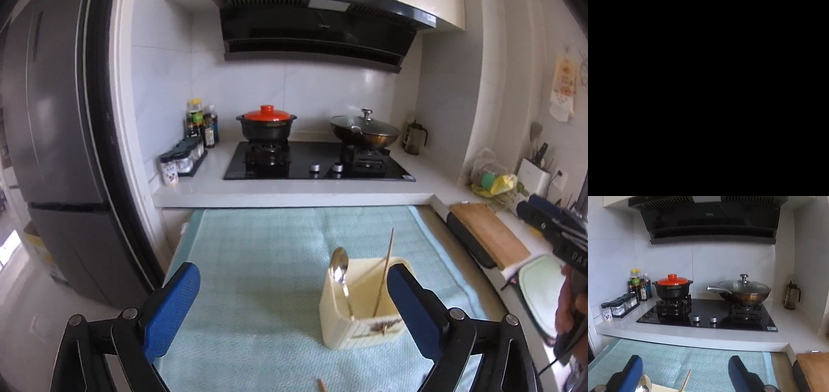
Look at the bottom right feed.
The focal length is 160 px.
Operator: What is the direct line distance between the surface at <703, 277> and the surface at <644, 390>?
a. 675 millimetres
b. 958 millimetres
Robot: b. 958 millimetres
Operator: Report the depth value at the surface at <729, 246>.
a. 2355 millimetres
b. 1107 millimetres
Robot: b. 1107 millimetres
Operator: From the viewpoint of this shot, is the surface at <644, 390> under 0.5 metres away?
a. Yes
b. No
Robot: a. Yes
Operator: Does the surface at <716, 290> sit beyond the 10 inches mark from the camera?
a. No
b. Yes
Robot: b. Yes
